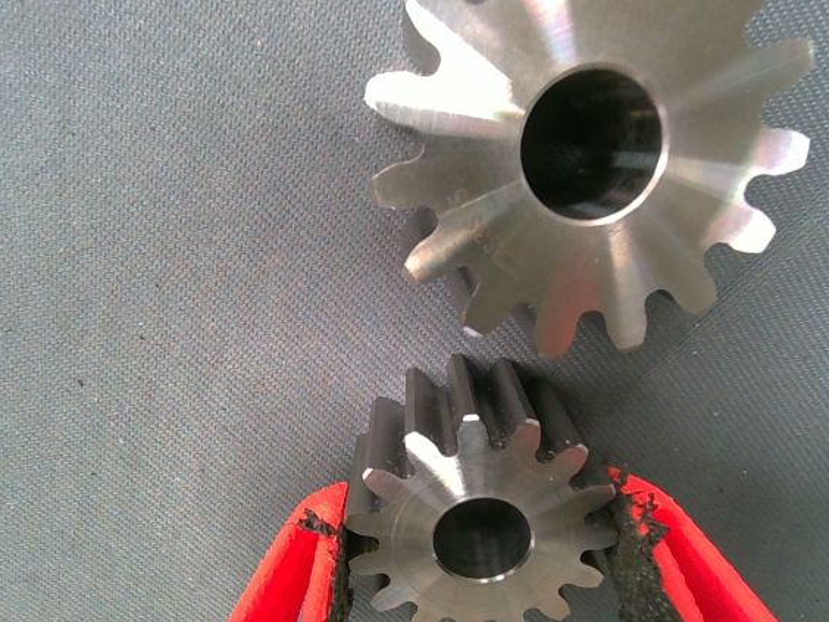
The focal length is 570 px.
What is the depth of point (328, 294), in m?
0.10
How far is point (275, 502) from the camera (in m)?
0.11
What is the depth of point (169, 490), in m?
0.11
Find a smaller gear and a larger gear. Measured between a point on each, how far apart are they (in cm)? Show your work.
Smaller gear: at (474, 513), depth: about 9.1 cm
Larger gear: at (598, 140), depth: about 7.6 cm
Difference across the image: about 5.7 cm
Depth difference = 9.1 - 7.6 = 1.5 cm
Straight-line distance = sqrt(difference across the image^2 + depth difference^2) = sqrt(5.7^2 + 1.5^2) = 5.9 cm
